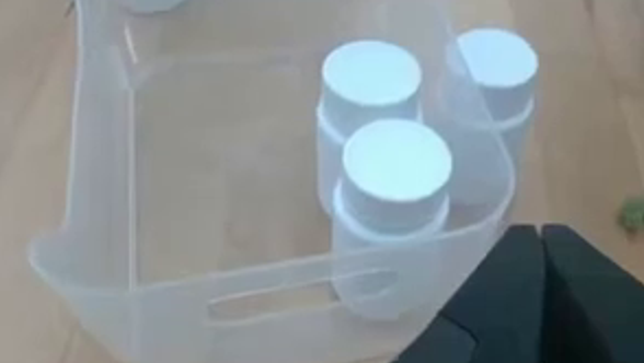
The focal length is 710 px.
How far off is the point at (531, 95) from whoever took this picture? 0.269 meters
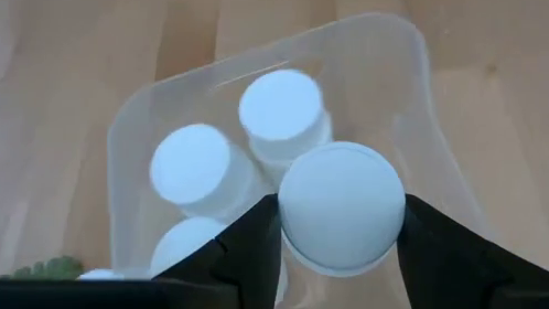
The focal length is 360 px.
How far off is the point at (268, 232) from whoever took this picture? 0.081 meters
